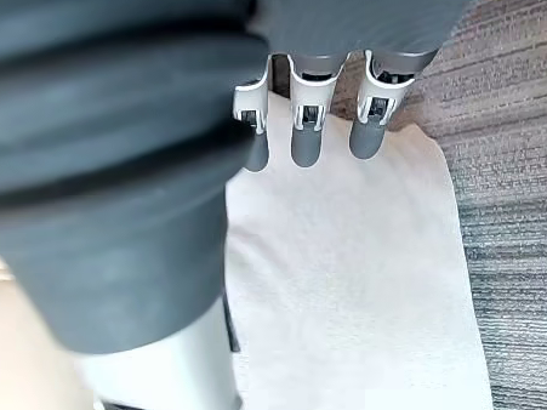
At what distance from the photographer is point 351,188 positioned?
0.297m

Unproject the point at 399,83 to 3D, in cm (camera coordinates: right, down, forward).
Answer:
(4.8, -4.7, 13.8)

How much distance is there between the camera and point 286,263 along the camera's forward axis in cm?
25.6

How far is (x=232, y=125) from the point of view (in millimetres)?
66

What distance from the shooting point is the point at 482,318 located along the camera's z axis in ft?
1.347

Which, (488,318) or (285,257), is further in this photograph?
(488,318)

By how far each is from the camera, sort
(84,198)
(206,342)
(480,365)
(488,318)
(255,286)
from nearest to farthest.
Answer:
(84,198) < (206,342) < (255,286) < (480,365) < (488,318)

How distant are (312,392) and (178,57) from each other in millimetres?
254

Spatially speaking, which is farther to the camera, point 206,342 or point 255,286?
point 255,286

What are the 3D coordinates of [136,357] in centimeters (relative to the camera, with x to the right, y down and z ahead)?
(-2.3, 2.5, 6.3)

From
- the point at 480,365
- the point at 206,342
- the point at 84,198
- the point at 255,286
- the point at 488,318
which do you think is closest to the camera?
the point at 84,198

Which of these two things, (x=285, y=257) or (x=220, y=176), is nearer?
(x=220, y=176)

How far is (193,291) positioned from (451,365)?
1.097 feet

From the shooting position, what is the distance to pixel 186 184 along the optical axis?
56mm

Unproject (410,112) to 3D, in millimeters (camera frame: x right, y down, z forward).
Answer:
(176, -119, 463)

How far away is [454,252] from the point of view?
359 millimetres

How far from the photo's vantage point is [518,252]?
15.65 inches

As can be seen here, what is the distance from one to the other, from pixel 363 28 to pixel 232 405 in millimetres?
87

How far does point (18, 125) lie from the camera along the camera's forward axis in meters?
0.043

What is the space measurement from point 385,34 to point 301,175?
19.1 cm

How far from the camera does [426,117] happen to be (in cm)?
45.3

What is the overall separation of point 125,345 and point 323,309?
0.217 meters

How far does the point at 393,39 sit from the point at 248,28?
46 mm
